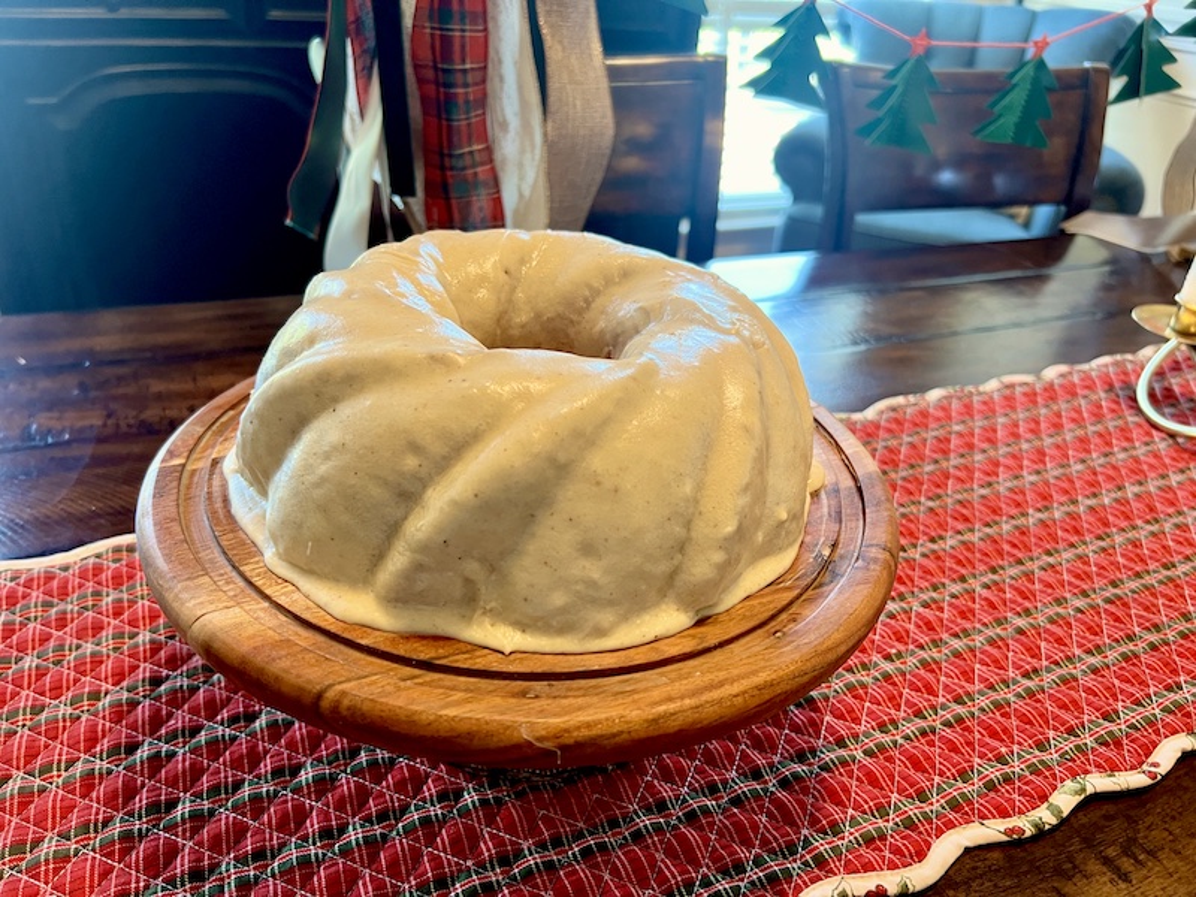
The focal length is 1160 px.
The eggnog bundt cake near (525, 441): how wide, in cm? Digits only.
24.2
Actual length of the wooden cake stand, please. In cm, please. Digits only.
27.7
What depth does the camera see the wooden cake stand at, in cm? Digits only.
45.8
